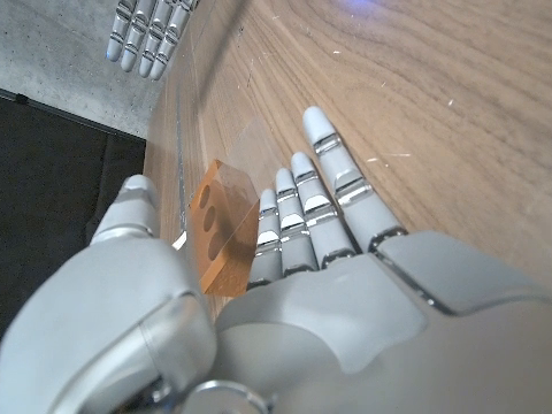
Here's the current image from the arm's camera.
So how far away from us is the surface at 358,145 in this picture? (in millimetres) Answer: Seen from the camera, the surface at 358,145 lies at a depth of 159 millimetres.
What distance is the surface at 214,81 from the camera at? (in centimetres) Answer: The distance from the camera to the surface at 214,81 is 41.6 centimetres.
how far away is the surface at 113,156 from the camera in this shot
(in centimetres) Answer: The range from the camera to the surface at 113,156 is 74.7 centimetres.
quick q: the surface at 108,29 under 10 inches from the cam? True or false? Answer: false
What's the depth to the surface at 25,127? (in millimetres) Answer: From the lens, the surface at 25,127 is about 634 millimetres away.
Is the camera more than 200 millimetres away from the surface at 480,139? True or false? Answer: false
